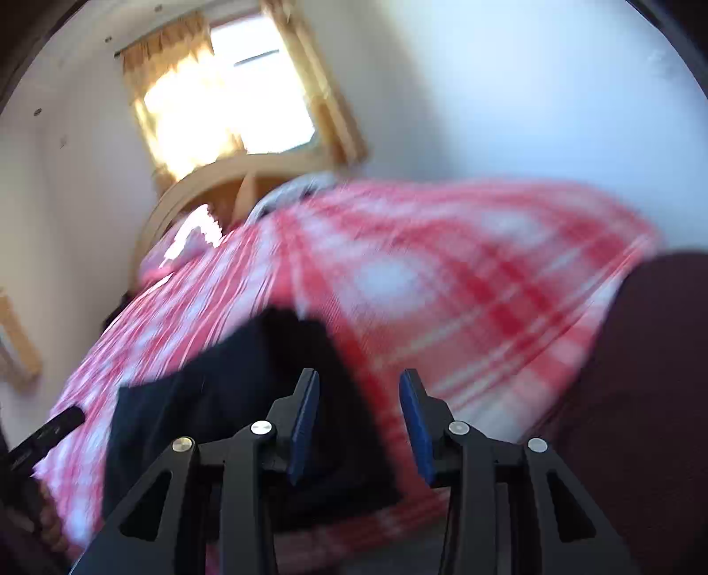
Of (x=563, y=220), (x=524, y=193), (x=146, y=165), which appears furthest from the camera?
(x=146, y=165)

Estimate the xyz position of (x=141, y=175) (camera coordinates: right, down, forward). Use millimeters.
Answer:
(-1534, -919, 1316)

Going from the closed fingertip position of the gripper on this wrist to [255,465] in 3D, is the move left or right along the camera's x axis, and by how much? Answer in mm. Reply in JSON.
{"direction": "left", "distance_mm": 28}

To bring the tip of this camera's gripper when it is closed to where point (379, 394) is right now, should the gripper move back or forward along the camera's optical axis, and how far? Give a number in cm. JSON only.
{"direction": "forward", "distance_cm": 4.5}

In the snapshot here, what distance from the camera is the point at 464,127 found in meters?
1.322

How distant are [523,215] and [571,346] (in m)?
0.204

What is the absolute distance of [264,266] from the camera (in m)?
0.602

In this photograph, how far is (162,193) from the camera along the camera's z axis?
1.448 m

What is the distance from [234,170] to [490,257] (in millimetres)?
1826

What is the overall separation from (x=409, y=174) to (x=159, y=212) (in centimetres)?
189.5

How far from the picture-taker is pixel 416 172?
1.957 metres

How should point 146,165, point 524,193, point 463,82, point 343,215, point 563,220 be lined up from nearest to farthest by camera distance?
point 563,220, point 524,193, point 343,215, point 463,82, point 146,165

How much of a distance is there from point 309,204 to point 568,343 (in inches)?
55.41

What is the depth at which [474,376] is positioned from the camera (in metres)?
0.168

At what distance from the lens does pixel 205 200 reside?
1557mm

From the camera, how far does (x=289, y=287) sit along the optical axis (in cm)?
35.3

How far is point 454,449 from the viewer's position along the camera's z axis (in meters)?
0.069

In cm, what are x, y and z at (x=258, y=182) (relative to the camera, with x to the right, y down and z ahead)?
(-67.5, -82.6, 163.6)

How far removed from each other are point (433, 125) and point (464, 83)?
0.457 meters

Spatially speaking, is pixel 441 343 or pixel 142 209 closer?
pixel 441 343

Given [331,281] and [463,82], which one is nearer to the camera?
[331,281]

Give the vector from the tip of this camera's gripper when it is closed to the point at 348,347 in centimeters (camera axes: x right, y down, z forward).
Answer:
(-0.8, -0.3, 8.2)

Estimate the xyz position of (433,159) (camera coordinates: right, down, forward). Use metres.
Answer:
(0.554, -1.059, 1.731)

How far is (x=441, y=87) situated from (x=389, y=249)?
167.5 centimetres

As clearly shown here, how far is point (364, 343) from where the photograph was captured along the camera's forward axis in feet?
0.690

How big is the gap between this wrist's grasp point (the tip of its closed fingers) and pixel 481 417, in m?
0.085
